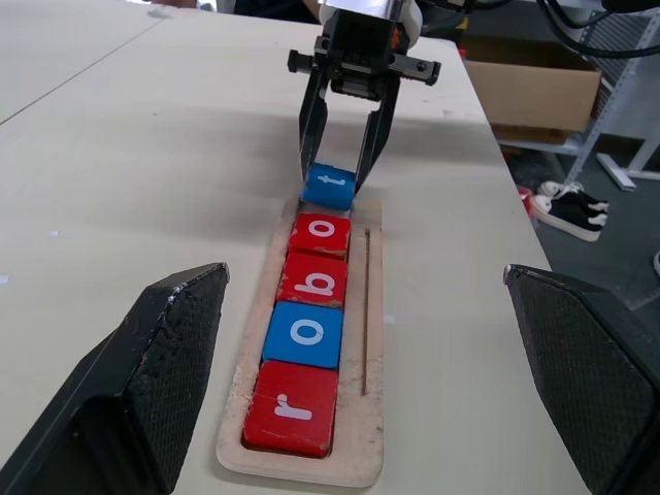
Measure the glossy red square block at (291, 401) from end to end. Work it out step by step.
True size: about 3.2 cm
Endpoints: (284, 451), (298, 365)
Size in pixels = sqrt((298 - 284)^2 + (451 - 365)^2) = 87 px
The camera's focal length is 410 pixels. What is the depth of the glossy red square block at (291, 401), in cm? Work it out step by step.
Distance from the camera = focal length * true size / size in pixels = 410 * 3.2 / 87 = 15.1 cm
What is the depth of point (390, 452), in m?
0.151
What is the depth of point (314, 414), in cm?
14.9
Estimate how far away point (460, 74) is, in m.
0.481
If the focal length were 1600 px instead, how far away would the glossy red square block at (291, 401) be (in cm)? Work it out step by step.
Distance from the camera = focal length * true size / size in pixels = 1600 * 3.2 / 87 = 58.9 cm
